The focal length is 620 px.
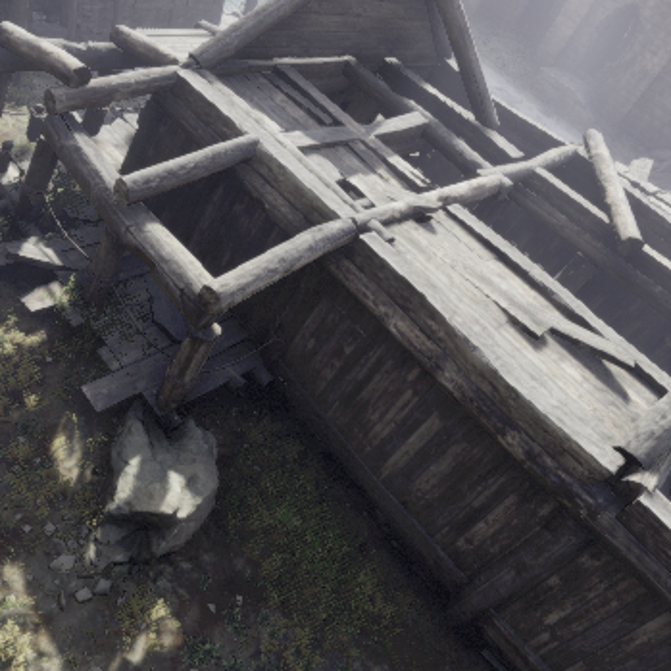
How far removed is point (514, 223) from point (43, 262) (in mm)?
12146

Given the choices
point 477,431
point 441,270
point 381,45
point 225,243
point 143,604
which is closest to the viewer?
point 143,604

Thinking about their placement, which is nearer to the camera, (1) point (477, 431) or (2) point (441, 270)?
(1) point (477, 431)

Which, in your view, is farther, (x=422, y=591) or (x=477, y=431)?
(x=422, y=591)

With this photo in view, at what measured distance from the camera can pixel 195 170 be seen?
29.4 ft

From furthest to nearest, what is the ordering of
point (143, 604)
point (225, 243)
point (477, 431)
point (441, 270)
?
point (225, 243)
point (441, 270)
point (477, 431)
point (143, 604)

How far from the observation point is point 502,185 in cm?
1232

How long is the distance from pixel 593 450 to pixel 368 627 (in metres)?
3.86

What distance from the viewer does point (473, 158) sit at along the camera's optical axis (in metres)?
12.6

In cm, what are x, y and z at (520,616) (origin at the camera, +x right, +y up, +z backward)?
(244, -380, -901)

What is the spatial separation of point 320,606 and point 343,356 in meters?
3.48

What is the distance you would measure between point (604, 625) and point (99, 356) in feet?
25.8

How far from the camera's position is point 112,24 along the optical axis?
701 inches

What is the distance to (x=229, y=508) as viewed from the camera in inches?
345

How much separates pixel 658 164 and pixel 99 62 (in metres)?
28.8

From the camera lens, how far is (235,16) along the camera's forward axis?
24.1 metres

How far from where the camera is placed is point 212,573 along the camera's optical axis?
844 centimetres

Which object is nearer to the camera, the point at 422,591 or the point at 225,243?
the point at 422,591

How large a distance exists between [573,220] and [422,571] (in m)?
7.92

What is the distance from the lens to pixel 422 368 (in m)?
8.88

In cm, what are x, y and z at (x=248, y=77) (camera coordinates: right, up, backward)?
(-171, 500, -1149)

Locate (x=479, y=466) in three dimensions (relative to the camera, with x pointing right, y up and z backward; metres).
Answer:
(1.89, -1.74, -8.76)

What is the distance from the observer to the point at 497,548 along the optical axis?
29.3ft
